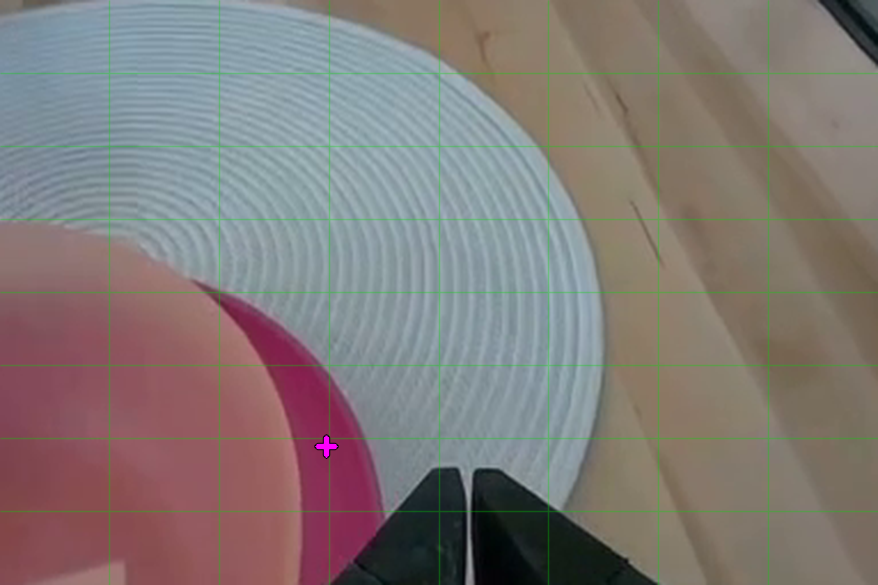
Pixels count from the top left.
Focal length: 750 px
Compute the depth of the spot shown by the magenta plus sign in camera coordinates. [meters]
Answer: 0.228 m.
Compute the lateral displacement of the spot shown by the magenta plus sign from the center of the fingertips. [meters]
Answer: Left: 0.033 m.
